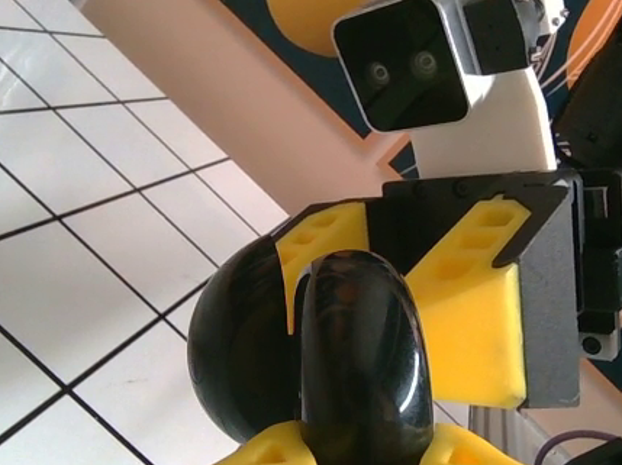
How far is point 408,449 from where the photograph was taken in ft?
0.259

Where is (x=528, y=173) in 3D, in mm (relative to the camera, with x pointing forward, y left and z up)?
(174, -68, 18)

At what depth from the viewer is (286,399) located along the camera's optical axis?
0.366 feet

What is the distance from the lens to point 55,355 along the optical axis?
0.333 metres

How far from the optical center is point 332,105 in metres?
0.712

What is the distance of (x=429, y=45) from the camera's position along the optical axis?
0.172m

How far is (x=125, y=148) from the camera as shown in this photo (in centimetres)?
54.5

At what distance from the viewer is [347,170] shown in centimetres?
72.6

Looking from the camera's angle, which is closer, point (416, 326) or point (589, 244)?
point (416, 326)

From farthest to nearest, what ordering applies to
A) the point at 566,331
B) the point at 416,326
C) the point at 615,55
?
the point at 615,55, the point at 566,331, the point at 416,326

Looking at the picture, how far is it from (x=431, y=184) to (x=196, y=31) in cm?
61.9

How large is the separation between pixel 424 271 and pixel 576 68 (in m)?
0.579

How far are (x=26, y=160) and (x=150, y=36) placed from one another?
372 mm

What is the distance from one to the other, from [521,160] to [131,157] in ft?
1.384

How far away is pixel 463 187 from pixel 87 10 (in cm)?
72.7

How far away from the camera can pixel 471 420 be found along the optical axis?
60.7 centimetres

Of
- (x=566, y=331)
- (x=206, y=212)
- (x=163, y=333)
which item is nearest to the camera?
(x=566, y=331)

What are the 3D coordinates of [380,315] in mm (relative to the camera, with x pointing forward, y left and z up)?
(85, -10, -12)

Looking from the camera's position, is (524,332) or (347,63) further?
(347,63)

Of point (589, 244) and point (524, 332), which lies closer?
point (524, 332)

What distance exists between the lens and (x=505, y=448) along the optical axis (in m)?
0.614

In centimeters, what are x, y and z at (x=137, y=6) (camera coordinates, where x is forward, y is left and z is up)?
(75.1, 21.8, 28.5)
